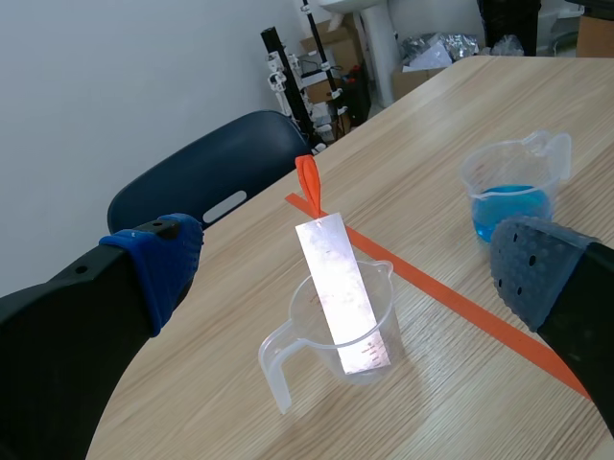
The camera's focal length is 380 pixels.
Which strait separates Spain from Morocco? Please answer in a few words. The Strait of Gibraltar
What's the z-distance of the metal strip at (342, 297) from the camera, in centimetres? 34.9 cm
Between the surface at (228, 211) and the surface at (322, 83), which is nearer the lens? the surface at (228, 211)
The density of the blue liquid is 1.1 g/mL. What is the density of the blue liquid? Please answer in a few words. 1.1 g/mL
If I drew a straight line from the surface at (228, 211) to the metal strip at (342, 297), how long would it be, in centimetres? 54.0 cm
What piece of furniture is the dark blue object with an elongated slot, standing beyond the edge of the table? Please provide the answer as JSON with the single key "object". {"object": "chair"}
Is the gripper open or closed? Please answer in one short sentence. The gripper is open.
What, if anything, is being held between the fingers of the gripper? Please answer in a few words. Nothing at all
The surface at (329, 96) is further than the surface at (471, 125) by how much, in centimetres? 164.3 cm
